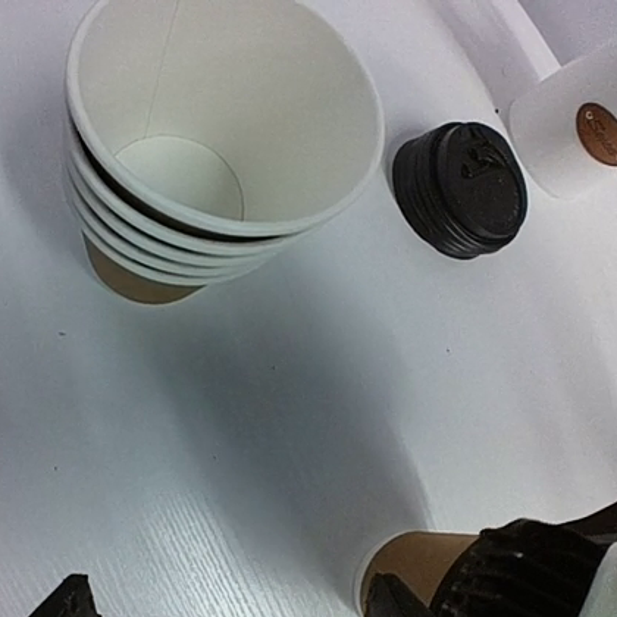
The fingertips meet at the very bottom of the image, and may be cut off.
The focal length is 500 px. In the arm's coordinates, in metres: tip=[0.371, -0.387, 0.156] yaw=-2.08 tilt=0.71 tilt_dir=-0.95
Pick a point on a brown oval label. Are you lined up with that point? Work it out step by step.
Brown oval label: at (604, 135)
Going straight down, the gripper lands at: (131, 508)
Error right in the image ≈ 0.310 m
Error up in the image ≈ 0.242 m
Image right, in the arm's axes = (cos(yaw), sin(yaw)) = (cos(-2.08), sin(-2.08)) = (-0.487, -0.873)
Image up, in the arm's axes = (-sin(yaw), cos(yaw)) = (0.873, -0.487)
Move = error right * image right + error up * image up = 0.310 * (-0.487, -0.873) + 0.242 * (0.873, -0.487) = (0.060, -0.388) m
Goal = tip + move = (0.371, -0.387) + (0.060, -0.388) = (0.431, -0.775) m
Distance to move = sqrt(0.060^2 + (-0.388)^2) = 0.393 m
Lined up (within 0.02 m)? 0.393 >= 0.02, so no
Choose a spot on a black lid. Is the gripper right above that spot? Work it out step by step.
Black lid: at (460, 191)
Going straight down, the gripper lands at: (131, 508)
Error right in the image ≈ 0.180 m
Error up in the image ≈ 0.178 m
Image right, in the arm's axes = (cos(yaw), sin(yaw)) = (cos(-2.08), sin(-2.08)) = (-0.487, -0.873)
Image up, in the arm's axes = (-sin(yaw), cos(yaw)) = (0.873, -0.487)
Move = error right * image right + error up * image up = 0.180 * (-0.487, -0.873) + 0.178 * (0.873, -0.487) = (0.068, -0.244) m
Goal = tip + move = (0.371, -0.387) + (0.068, -0.244) = (0.439, -0.631) m
Distance to move = sqrt(0.068^2 + (-0.244)^2) = 0.253 m
Lined up (within 0.02 m)? 0.253 >= 0.02, so no
